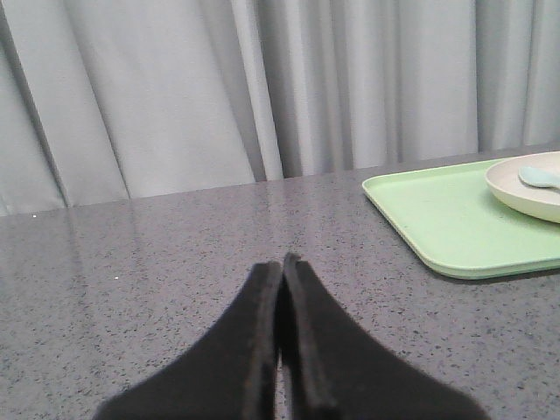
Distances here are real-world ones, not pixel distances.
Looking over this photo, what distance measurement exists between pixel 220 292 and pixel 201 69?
362 millimetres

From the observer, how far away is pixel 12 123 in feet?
1.980

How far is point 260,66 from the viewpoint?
0.600 metres

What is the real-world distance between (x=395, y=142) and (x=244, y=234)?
33.3cm

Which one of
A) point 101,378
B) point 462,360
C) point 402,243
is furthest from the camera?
point 402,243

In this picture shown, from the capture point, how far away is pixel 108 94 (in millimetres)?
608

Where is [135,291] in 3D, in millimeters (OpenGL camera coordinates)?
(-124, -86, -368)

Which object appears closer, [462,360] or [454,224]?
[462,360]

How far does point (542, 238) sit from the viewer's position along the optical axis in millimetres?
363

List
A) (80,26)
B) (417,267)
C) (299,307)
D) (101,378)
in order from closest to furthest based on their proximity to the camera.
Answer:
(299,307), (101,378), (417,267), (80,26)

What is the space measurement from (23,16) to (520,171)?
25.28 inches

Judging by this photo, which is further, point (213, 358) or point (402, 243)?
point (402, 243)

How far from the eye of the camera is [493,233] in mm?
385

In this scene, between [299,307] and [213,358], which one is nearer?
[213,358]

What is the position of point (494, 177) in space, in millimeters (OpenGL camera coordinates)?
(237, 15, -479)

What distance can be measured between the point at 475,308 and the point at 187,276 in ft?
0.763

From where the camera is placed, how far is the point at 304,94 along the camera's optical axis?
0.619 m

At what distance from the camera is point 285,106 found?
64.3cm

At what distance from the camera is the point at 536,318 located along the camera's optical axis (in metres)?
0.267

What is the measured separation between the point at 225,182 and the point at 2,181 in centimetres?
32.3

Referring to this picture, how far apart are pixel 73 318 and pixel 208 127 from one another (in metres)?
0.351

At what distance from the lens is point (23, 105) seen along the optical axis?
1.988 feet

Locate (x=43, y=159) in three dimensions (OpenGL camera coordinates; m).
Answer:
(-0.346, 0.045, -0.631)
